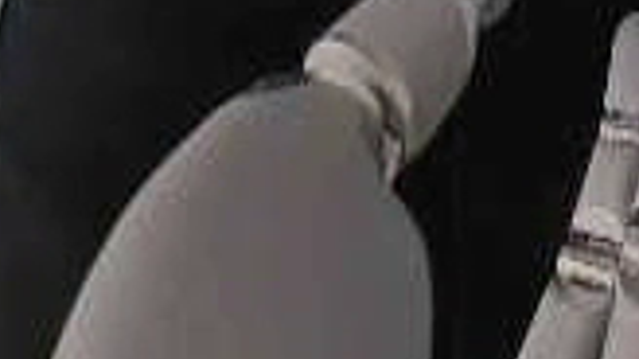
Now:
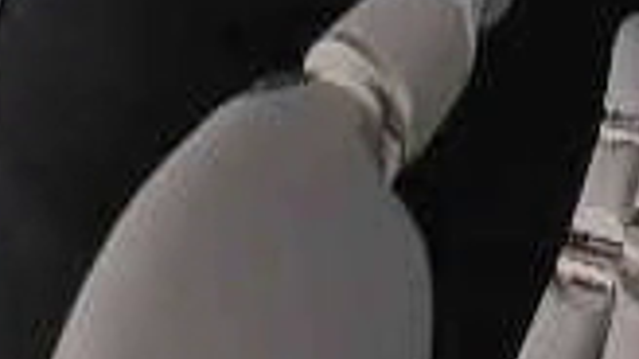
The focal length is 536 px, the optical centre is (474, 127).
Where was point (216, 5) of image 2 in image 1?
[218, 1]
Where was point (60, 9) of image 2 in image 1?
[61, 9]
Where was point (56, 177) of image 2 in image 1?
[60, 176]
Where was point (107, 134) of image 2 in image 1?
[110, 132]
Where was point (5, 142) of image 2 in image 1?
[9, 143]
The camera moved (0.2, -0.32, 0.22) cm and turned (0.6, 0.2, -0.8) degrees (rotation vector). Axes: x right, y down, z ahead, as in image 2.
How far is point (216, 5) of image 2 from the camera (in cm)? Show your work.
In image 1: (218, 1)
Lens distortion: too large to triangulate
Depth ≈ 89.4 cm
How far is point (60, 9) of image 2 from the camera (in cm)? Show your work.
In image 1: (61, 9)
Lens distortion: too large to triangulate
Depth ≈ 106.1 cm
